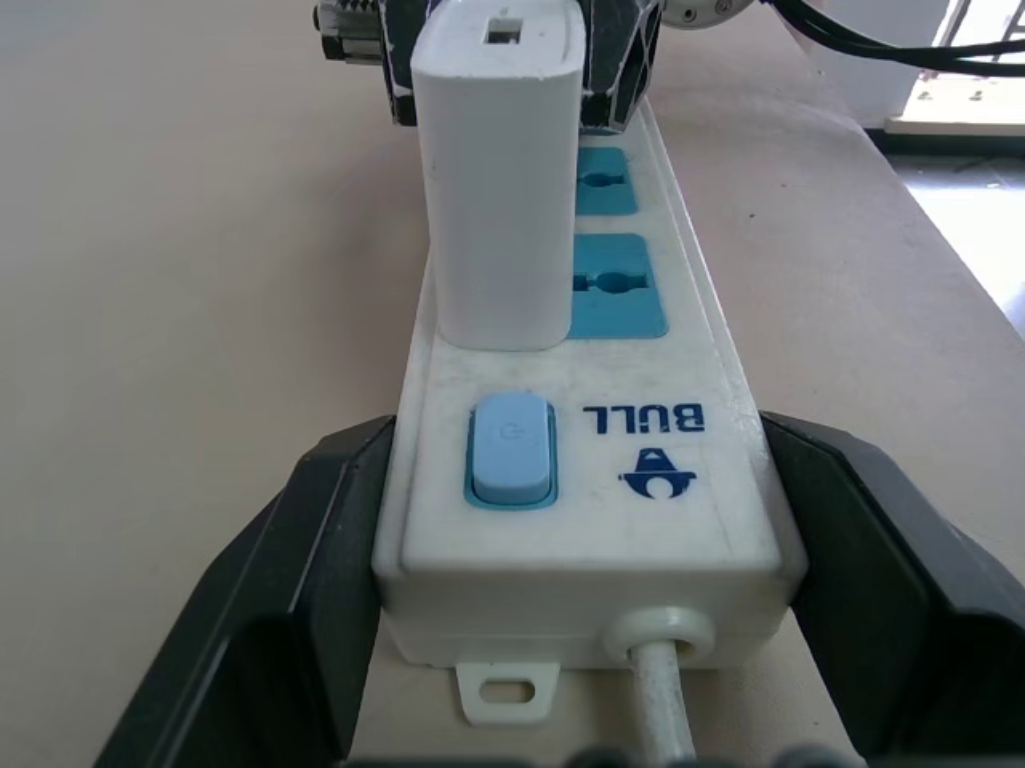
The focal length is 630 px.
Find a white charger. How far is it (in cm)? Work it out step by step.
Location: (500, 176)
Edges: (425, 175), (575, 175)
Span in the image = 575 - 425 = 150 px
Actual span ≈ 2.2 cm
Depth = focal length × actual span / span in the image = 630 × 2.2 / 150 = 9.2 cm
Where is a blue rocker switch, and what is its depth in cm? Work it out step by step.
Location: (510, 452)
Edges: (468, 449), (554, 449)
Span in the image = 554 - 468 = 86 px
Actual span ≈ 1.2 cm
Depth = focal length × actual span / span in the image = 630 × 1.2 / 86 = 8.8 cm
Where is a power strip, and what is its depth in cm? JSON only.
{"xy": [673, 335], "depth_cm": 11.3}
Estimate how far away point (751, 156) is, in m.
0.235
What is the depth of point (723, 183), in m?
0.220
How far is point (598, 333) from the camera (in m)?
0.113
